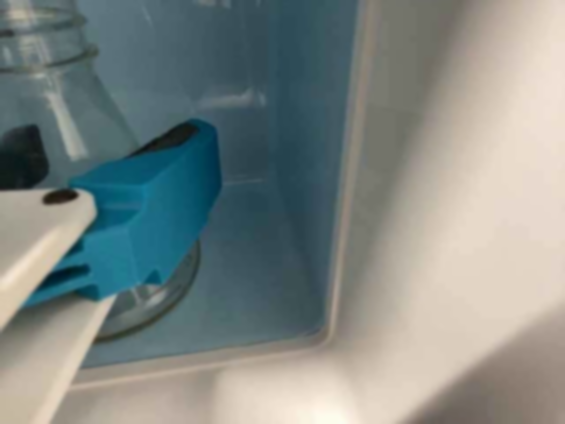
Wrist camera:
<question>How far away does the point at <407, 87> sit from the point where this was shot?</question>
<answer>About 8.2 centimeters.</answer>
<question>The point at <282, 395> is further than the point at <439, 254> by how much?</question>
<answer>About 6.8 centimeters.</answer>
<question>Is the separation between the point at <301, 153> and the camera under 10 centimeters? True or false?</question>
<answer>False.</answer>
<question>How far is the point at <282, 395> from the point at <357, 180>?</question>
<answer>About 8.7 centimeters.</answer>
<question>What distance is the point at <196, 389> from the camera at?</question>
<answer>About 14.6 centimeters.</answer>
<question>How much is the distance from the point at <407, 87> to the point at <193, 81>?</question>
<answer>About 17.0 centimeters.</answer>
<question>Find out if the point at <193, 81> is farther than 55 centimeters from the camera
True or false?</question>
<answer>False.</answer>
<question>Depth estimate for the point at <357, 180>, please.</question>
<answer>About 11.5 centimeters.</answer>
